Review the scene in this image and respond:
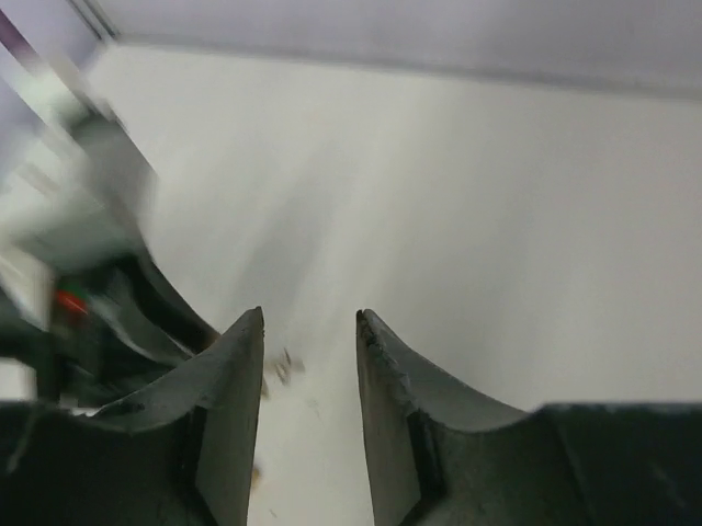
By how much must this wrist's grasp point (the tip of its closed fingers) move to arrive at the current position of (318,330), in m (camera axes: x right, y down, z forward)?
(-0.017, 0.045, 0.288)

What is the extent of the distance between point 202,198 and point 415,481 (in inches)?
20.67

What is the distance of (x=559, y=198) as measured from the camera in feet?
1.466

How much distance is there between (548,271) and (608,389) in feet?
0.341

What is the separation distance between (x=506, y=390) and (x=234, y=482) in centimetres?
32.7

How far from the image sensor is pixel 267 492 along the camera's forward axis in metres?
0.382

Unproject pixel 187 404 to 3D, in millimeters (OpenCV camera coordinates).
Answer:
(-26, 23, 74)

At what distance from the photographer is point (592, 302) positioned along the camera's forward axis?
39.9 cm

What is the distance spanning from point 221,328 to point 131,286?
0.805 feet

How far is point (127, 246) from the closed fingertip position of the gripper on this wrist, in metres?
0.095

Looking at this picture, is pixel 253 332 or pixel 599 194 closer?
pixel 253 332

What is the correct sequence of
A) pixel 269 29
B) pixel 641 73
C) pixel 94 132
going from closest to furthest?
pixel 94 132
pixel 641 73
pixel 269 29

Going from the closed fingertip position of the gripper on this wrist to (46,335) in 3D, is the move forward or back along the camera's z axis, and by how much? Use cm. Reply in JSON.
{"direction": "forward", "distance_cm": 3.8}

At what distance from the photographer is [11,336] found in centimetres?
18.9

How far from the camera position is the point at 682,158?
44.0 cm

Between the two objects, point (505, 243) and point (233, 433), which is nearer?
point (233, 433)

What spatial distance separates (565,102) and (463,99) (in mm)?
101

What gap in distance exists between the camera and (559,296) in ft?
1.334

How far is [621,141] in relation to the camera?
0.460 m

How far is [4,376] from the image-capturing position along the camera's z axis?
49.3cm

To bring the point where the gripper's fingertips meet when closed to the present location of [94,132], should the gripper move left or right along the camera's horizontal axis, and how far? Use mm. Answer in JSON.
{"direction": "left", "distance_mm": 70}

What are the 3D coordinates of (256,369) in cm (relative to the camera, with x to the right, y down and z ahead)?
(-2.5, 2.8, 12.4)

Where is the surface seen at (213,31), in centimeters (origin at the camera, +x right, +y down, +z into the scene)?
(-20.5, -34.4, 68.7)

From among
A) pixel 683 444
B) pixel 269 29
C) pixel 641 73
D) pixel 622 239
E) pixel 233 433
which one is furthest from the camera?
pixel 269 29

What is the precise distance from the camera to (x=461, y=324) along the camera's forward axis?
41.3 centimetres

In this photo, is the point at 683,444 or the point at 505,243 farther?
the point at 505,243

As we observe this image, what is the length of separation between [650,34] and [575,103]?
82 mm
